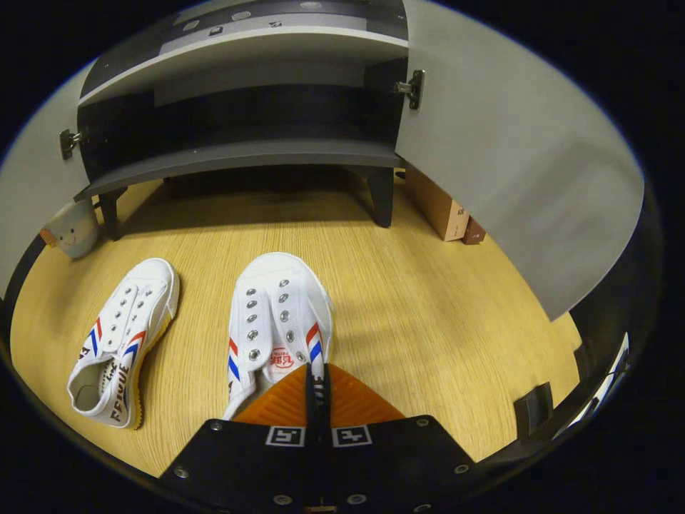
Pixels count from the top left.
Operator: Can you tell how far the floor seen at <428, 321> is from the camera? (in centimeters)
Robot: 22.2 cm
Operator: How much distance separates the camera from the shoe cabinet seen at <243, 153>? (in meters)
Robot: 0.211 m
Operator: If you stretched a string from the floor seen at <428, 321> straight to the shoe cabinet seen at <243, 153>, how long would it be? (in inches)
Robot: 11.3 in
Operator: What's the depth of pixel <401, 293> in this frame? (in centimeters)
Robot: 24.7 cm
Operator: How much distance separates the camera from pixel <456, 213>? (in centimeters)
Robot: 30.1 cm
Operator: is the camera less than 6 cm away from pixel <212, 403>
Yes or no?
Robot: No
